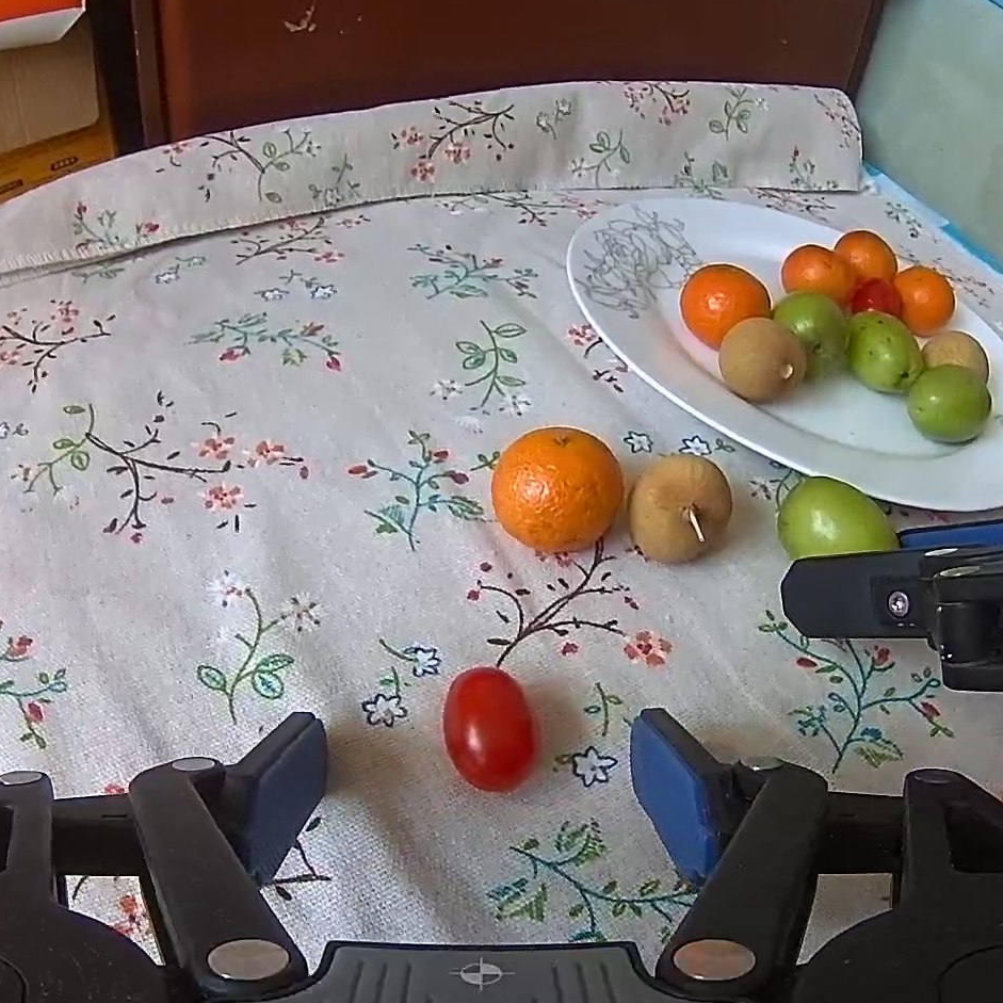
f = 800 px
Pushing the brown longan rightward: does that bring it nearer the image centre?
No.
Measured horizontally, which is nearer the right border of the photo: the red cherry tomato seen at (489,728) or the brown longan?
The brown longan.
Turn the image a quarter turn anticlockwise: which of the brown longan or the red cherry tomato seen at (489,728) is then nearer the left-hand edge?
The brown longan.
